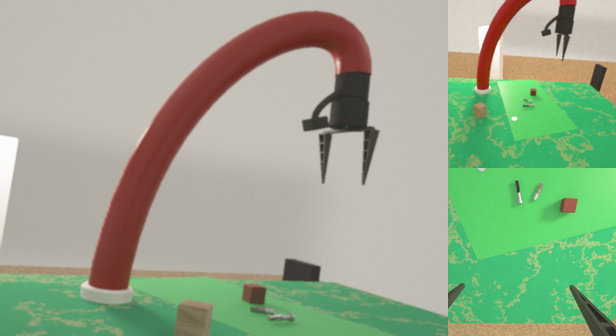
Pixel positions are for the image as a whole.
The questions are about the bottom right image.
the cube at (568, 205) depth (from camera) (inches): 11.6
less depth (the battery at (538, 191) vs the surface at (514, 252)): battery at (538, 191)
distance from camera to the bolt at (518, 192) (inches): 11.9
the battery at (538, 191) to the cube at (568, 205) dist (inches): 3.6
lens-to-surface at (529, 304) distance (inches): 17.8
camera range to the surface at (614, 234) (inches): 14.1
